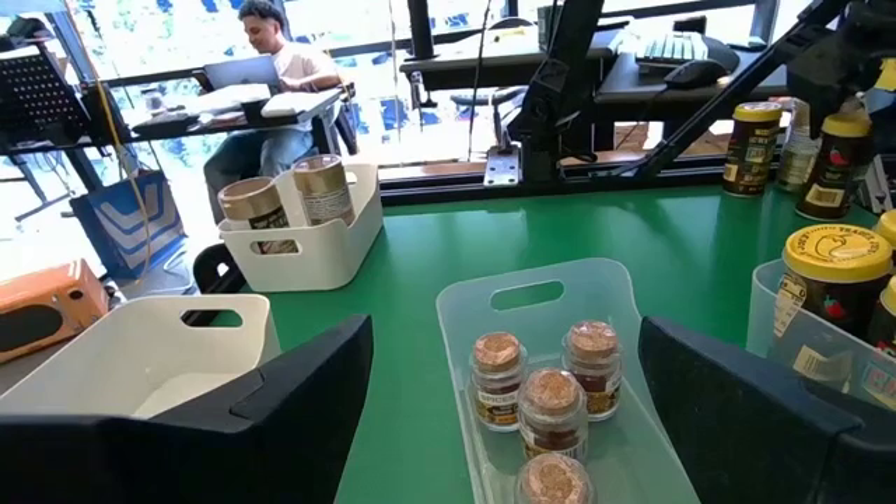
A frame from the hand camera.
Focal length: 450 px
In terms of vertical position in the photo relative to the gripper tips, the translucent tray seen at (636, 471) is further down.
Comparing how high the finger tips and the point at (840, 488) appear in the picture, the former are higher.
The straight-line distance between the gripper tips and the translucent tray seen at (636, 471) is 23 cm.
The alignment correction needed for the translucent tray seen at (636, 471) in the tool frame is 10 cm to the right and 17 cm down.
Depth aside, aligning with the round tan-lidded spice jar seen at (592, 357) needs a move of 8 cm to the right and 10 cm down.
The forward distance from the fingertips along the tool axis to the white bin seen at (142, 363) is 22 cm.
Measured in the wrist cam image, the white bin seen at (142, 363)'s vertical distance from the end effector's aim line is 16 cm down.
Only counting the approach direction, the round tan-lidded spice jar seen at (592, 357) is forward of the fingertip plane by 15 cm.
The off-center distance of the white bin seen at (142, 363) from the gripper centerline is 27 cm to the left.
